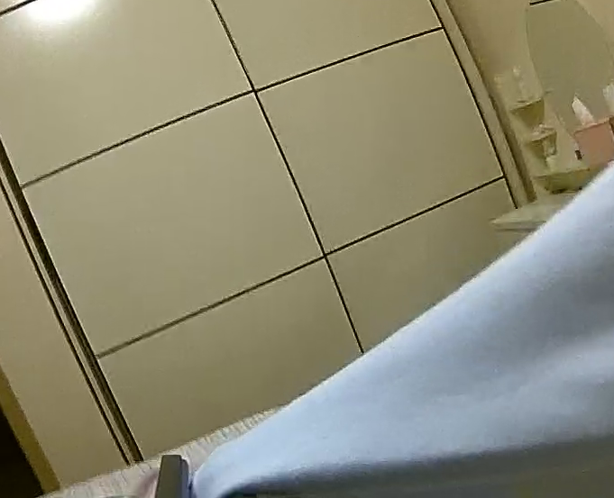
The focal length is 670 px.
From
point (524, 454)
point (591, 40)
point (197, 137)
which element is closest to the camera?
point (524, 454)

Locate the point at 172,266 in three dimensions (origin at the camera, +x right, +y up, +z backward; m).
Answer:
(-0.455, -0.056, -2.243)

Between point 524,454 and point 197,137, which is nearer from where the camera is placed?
point 524,454

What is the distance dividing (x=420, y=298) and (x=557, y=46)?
3.382ft

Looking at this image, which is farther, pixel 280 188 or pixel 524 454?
pixel 280 188

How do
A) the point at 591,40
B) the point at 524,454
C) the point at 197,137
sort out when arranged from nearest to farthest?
the point at 524,454 → the point at 591,40 → the point at 197,137

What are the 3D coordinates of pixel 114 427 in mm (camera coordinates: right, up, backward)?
(-652, -609, -2167)

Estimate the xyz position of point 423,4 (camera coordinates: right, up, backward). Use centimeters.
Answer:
(47.5, 96.4, -249.3)

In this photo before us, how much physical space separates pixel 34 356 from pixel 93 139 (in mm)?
771

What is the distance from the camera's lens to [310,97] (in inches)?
93.33

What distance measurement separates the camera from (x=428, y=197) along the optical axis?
2.450 m

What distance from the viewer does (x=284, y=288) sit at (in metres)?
2.329

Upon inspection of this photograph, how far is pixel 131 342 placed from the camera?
2200 millimetres

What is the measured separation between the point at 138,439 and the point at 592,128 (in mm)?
1824

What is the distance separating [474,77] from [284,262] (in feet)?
3.442

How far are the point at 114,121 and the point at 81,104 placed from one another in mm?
133

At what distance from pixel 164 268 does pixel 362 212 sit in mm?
728

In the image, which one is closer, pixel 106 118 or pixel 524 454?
pixel 524 454

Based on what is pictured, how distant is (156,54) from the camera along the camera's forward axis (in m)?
2.244

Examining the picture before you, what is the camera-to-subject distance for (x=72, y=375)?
84.14 inches

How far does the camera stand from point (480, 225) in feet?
8.117

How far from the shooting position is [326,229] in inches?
93.24

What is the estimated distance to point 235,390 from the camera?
227.6cm
